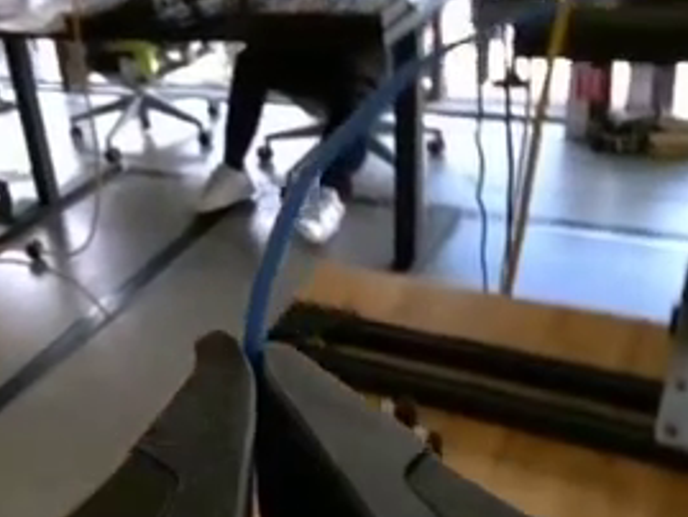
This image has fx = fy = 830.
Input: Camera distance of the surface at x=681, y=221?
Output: 114.1 inches.
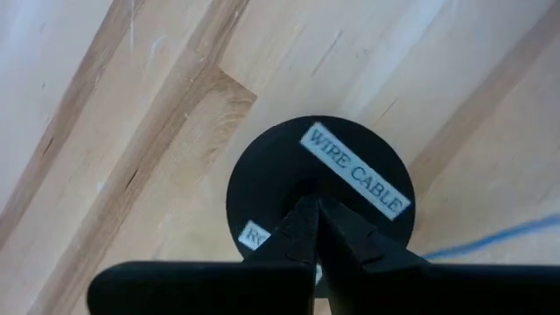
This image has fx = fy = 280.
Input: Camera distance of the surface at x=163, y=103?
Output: 5.4 inches.
